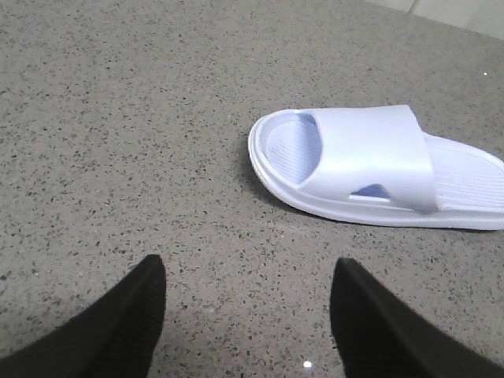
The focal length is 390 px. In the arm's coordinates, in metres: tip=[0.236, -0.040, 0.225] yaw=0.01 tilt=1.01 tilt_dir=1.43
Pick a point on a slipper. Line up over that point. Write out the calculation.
Slipper: pixel (357, 165)
Spot straight below the gripper: (192, 361)
Offset right in the image ≈ 0.096 m
Offset up in the image ≈ 0.122 m
Image right, in the arm's axes = (cos(yaw), sin(yaw)) = (cos(0.01), sin(0.01)) = (1.000, 0.010)
Image up, in the arm's axes = (-sin(yaw), cos(yaw)) = (-0.010, 1.000)
Move = offset right * image right + offset up * image up = 0.096 * (1.000, 0.010) + 0.122 * (-0.010, 1.000) = (0.095, 0.123) m
Goal = tip + move = (0.236, -0.040) + (0.095, 0.123) = (0.331, 0.083) m
Distance to move = sqrt(0.095^2 + 0.123^2) = 0.155 m
Already lined up (within 0.02 m)? 0.155 >= 0.02, so no
